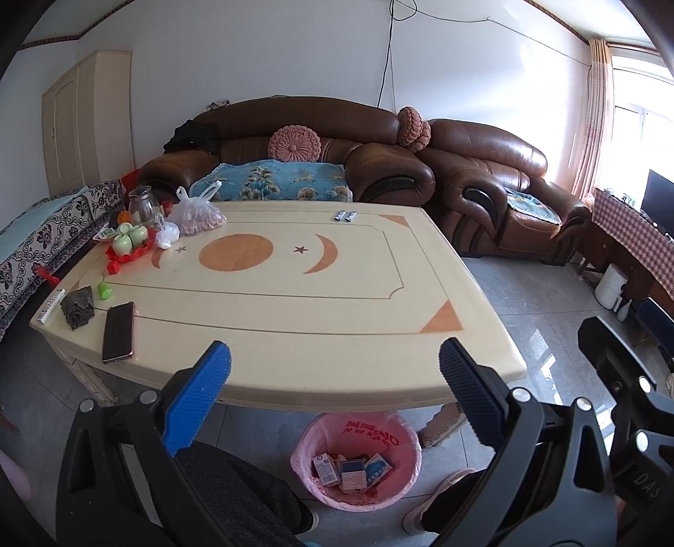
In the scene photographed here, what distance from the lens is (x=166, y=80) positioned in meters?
1.552

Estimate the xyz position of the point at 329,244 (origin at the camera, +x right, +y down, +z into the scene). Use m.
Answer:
(-0.022, -0.075, 0.731)

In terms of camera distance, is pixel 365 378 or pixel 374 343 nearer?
pixel 365 378

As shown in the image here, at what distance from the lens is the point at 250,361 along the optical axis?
0.397 meters

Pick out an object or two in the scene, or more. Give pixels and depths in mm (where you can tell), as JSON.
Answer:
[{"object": "filled plastic bag", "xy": [198, 217], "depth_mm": 740}, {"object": "remote", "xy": [51, 305]}, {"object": "green cap", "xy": [104, 290]}, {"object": "small white bag", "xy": [167, 236], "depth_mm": 650}, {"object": "cream table", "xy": [295, 312], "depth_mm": 500}, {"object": "glass jug", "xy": [141, 204]}]

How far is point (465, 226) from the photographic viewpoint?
149.4 centimetres

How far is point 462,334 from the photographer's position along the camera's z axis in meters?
0.467

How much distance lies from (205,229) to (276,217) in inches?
9.69

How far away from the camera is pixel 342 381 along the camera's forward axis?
380 millimetres

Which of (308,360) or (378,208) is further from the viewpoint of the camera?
(378,208)

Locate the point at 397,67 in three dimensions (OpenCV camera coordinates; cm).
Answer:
(49.7, -169.9, 162.8)

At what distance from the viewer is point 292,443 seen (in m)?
0.670

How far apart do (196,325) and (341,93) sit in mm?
2082

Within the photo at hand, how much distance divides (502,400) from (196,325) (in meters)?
0.507

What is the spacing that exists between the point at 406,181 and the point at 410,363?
3.762ft

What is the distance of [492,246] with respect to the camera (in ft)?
5.133

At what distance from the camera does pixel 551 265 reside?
167.9 centimetres
